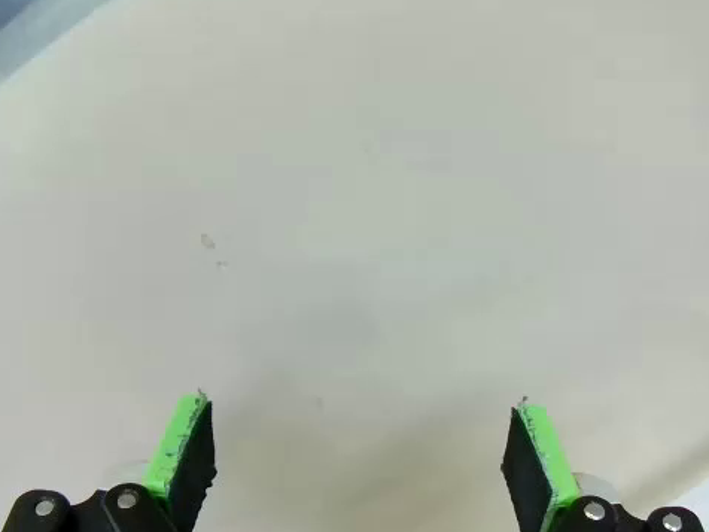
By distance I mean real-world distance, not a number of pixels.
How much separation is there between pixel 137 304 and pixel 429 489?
165 millimetres

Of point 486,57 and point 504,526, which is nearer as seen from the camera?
point 504,526

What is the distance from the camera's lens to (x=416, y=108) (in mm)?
250

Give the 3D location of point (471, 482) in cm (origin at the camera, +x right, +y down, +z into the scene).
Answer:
(5.3, 9.6, 22.6)

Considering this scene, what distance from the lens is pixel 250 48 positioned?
26.4 centimetres

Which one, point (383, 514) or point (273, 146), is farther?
point (273, 146)

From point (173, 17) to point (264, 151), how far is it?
10.5 centimetres

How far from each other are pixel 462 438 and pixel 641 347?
9.4cm

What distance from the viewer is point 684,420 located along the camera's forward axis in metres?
0.218

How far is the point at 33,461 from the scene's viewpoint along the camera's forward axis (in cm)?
24.8

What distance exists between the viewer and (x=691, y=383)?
0.220m

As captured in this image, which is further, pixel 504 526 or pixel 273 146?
pixel 273 146

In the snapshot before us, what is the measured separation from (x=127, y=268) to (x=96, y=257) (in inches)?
0.82

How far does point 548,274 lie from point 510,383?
0.170ft

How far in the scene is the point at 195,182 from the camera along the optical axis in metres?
0.257

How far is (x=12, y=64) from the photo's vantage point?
3.589 ft

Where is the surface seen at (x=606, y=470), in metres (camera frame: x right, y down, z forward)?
(0.118, 0.093, 0.219)

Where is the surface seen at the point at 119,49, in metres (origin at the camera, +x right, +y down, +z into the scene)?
(-0.134, -0.125, 0.274)

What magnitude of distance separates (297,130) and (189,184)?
2.33 inches

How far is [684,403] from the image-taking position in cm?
21.9

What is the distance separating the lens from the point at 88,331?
25.4 centimetres
